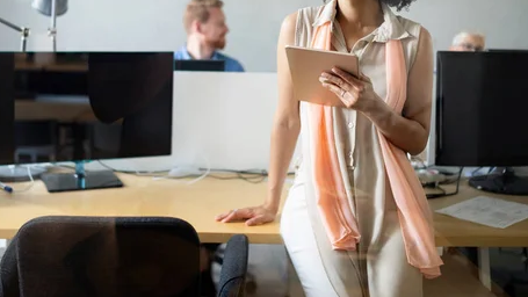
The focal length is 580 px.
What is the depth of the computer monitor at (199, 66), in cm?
198.4
